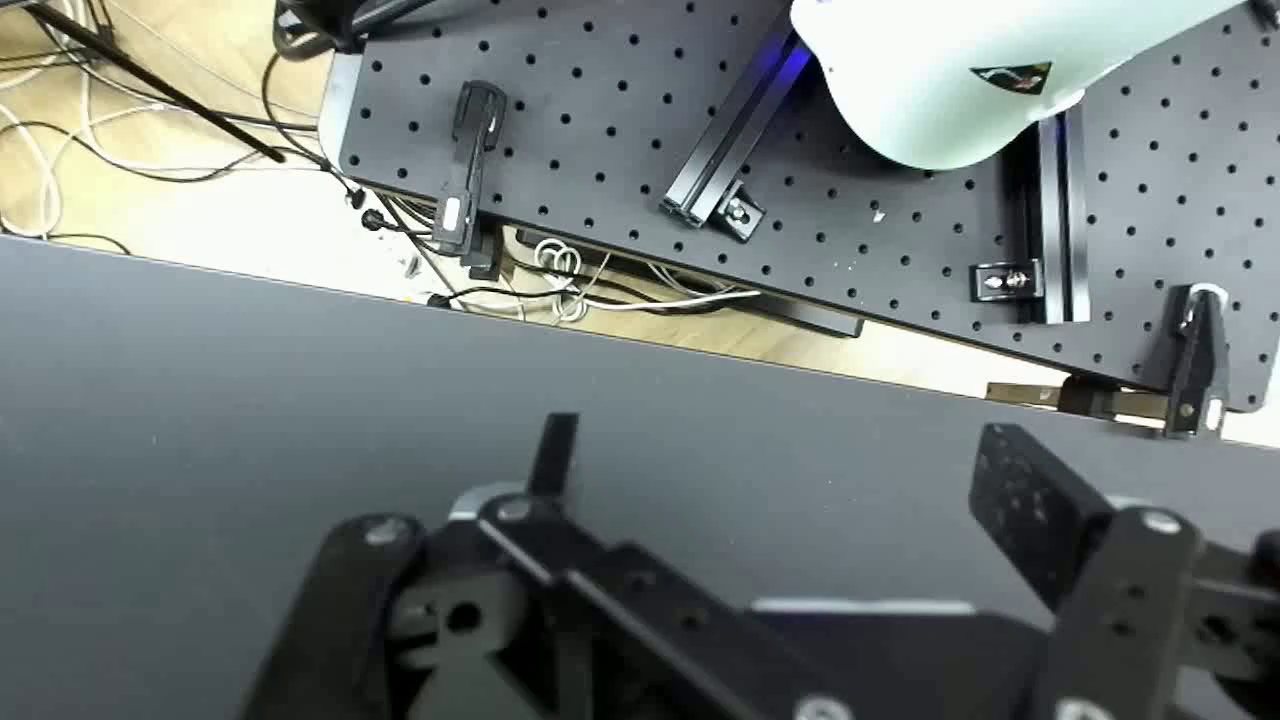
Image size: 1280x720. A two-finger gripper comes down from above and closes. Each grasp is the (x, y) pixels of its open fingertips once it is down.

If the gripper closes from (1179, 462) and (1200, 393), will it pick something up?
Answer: No

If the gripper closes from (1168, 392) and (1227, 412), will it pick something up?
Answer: Yes

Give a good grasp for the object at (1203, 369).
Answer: [[1167, 382], [1232, 397]]

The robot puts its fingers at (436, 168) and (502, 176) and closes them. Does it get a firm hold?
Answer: Yes

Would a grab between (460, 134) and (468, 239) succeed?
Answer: No

